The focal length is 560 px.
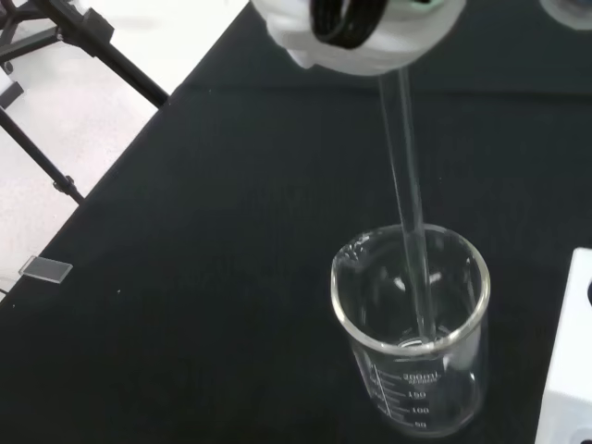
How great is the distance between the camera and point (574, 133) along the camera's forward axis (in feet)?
1.359

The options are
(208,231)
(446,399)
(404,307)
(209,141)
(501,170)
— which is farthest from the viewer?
(209,141)

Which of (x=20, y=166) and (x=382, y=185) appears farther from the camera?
(x=20, y=166)

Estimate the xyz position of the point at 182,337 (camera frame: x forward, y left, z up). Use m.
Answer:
(0.380, 0.078, -0.077)

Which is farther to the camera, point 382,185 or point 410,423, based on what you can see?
point 382,185

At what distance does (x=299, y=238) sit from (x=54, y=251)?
0.695 ft

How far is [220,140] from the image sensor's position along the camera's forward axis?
519 millimetres

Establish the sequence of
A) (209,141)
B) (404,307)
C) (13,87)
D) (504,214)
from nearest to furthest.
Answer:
(404,307), (504,214), (209,141), (13,87)

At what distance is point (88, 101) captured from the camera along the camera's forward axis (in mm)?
2194

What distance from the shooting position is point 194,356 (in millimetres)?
367

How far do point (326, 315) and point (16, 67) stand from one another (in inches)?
104.67

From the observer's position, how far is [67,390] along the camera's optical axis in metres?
0.374

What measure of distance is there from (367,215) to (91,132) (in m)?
1.838

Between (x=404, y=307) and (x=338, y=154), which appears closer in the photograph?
(x=404, y=307)

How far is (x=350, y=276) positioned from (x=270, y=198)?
0.192 metres

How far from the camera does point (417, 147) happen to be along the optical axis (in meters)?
0.446

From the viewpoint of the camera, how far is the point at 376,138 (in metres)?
0.466

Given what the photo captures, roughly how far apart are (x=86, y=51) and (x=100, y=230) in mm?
207

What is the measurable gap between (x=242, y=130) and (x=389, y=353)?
0.335 meters

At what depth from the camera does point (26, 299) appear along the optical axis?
0.441 meters

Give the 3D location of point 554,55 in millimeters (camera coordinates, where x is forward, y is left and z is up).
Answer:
(479, -215, 141)

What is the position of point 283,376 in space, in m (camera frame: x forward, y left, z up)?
(0.341, 0.009, -0.093)

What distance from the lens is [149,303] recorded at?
0.407 m
